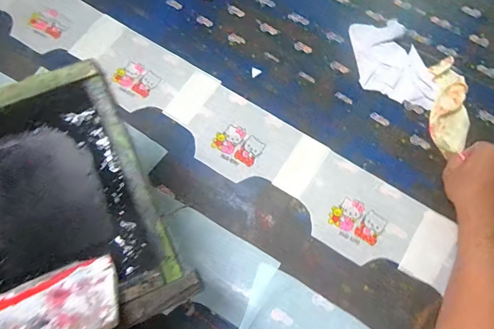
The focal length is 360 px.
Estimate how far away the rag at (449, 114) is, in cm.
60.4
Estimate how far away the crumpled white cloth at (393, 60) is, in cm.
63.1
